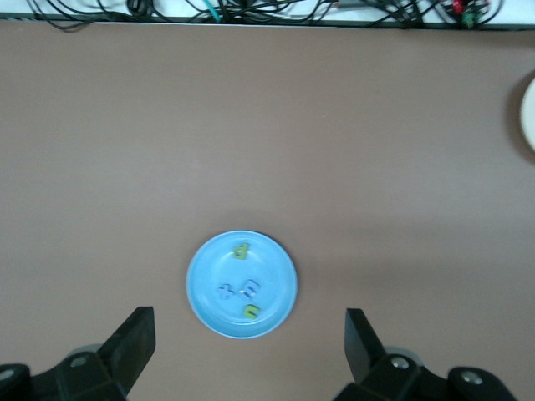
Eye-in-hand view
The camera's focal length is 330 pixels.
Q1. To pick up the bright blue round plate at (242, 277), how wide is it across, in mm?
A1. 202 millimetres

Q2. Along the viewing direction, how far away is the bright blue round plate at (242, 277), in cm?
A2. 61 centimetres

